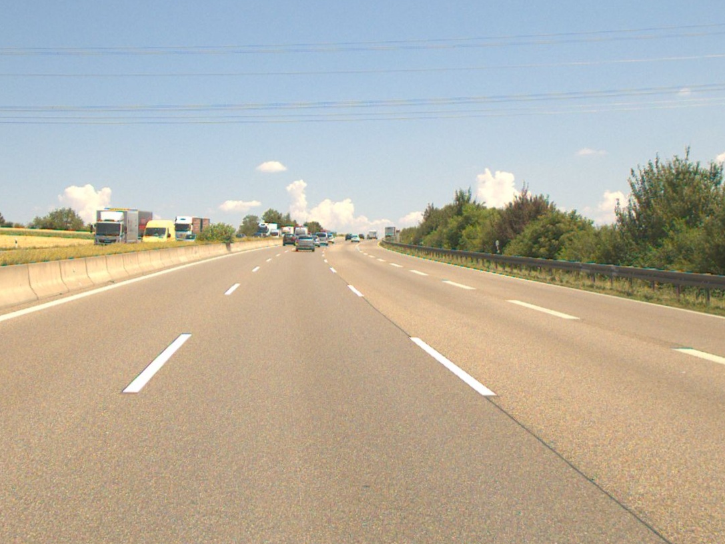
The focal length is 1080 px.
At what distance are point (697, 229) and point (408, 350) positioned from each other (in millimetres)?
28089

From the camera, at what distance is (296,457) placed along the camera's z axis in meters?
7.63

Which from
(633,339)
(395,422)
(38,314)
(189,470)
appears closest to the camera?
(189,470)

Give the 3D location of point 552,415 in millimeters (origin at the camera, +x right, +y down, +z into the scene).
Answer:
(1678, 1207, 9679)

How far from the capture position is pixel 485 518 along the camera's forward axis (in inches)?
239

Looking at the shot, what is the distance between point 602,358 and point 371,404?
5.43 meters

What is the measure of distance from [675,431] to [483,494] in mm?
3022

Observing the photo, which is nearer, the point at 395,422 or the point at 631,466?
the point at 631,466

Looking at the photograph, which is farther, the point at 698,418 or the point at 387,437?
the point at 698,418

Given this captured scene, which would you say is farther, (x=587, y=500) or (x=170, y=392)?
(x=170, y=392)

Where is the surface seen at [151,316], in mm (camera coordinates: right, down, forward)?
(-4012, 812, 20378)

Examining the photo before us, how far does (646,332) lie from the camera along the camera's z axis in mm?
19018

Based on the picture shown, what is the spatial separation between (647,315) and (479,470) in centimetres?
1672

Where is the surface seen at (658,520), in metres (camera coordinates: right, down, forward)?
(1.64, 1.31, 6.13)

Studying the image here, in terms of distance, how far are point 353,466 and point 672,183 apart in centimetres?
3688

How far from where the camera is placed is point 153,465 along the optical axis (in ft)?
23.7

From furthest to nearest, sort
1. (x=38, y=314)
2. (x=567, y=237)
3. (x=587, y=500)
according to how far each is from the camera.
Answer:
1. (x=567, y=237)
2. (x=38, y=314)
3. (x=587, y=500)

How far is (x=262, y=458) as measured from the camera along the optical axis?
24.4ft

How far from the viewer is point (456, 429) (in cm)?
894

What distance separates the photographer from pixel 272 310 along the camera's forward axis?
23042 millimetres

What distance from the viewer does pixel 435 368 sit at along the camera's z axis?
1298 cm

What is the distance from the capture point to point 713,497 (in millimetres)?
6756

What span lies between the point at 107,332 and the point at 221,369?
5.11 m
